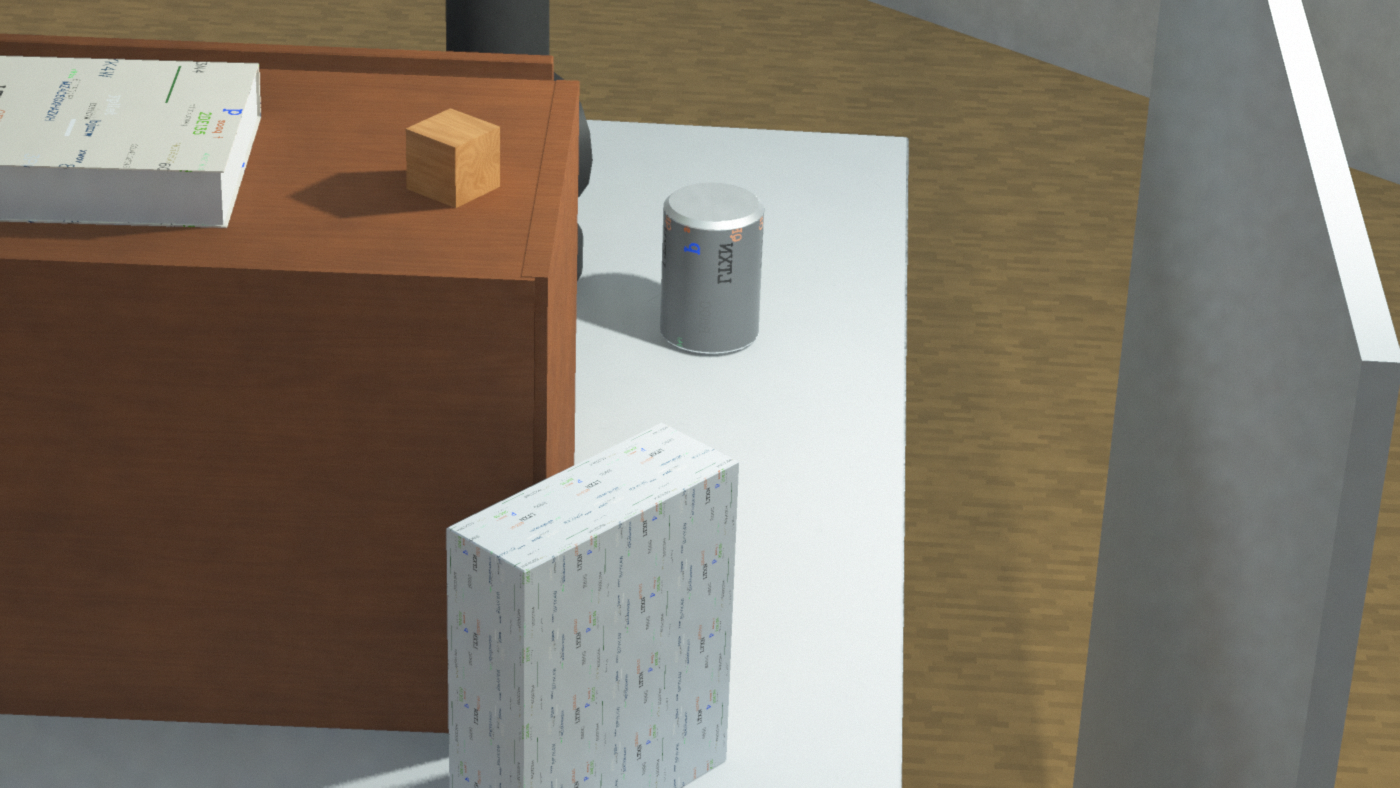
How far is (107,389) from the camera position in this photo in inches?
68.49

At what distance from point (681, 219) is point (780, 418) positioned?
0.536ft

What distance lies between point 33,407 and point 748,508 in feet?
1.764

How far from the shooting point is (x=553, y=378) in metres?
1.792

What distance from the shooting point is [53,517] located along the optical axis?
5.848ft

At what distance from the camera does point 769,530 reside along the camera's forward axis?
6.765 feet

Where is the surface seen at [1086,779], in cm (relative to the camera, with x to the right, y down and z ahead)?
(35.4, 35.3, 281.9)

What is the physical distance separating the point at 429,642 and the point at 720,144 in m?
0.877

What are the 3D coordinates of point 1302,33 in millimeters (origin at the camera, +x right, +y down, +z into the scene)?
(364, -218, 1857)

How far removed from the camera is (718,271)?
7.331ft

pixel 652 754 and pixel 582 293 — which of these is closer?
pixel 652 754

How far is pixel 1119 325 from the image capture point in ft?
13.967

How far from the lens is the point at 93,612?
1814 millimetres

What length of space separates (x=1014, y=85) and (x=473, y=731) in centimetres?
339.4

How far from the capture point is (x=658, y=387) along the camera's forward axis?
7.311ft

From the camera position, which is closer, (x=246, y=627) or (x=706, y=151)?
(x=246, y=627)

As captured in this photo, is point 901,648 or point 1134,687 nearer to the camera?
point 901,648
